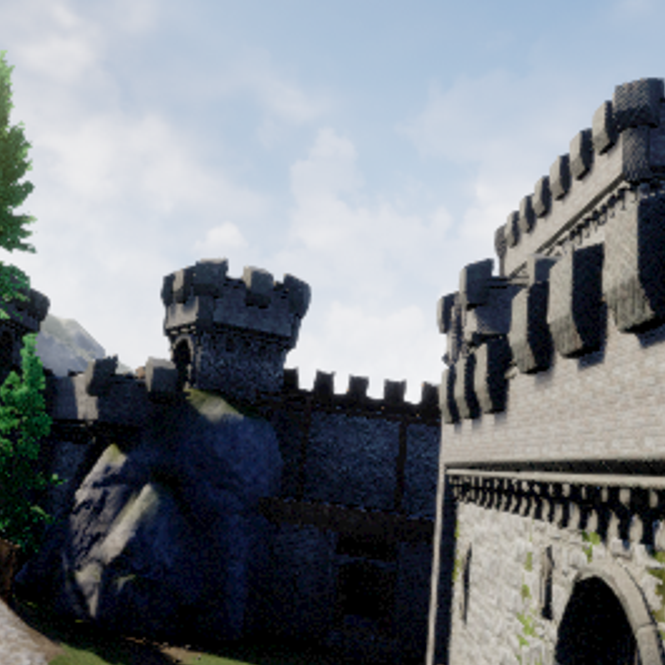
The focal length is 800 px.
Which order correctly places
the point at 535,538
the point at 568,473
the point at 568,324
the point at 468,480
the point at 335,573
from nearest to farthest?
the point at 568,324 → the point at 568,473 → the point at 535,538 → the point at 468,480 → the point at 335,573

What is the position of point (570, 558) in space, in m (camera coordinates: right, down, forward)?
(4.59, 4.46, 17.70)

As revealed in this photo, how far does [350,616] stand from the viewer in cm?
4032

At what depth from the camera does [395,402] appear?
46.9 m

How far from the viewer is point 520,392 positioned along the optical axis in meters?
20.6

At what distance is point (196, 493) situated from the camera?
37.2m

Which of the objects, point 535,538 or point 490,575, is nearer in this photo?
point 535,538

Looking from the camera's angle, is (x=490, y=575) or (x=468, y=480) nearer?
(x=490, y=575)

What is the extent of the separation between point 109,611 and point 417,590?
13.5m

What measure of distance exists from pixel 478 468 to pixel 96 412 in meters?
22.7

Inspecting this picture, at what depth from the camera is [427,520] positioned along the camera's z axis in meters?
38.0

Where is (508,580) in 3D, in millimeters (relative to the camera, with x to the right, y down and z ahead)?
(4287, 6323, 22494)

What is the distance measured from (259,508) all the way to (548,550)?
2075cm

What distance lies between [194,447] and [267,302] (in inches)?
362

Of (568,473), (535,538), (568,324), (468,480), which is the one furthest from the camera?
(468,480)

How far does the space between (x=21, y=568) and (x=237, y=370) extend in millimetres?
15526

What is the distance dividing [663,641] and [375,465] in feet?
106

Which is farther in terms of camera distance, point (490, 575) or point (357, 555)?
point (357, 555)

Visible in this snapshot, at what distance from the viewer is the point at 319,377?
4689 centimetres

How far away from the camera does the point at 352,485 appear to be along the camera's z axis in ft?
148

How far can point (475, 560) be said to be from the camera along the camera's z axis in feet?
87.0

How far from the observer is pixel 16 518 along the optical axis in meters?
35.9

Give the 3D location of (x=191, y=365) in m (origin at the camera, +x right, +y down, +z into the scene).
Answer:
(-7.71, 1.67, 42.40)
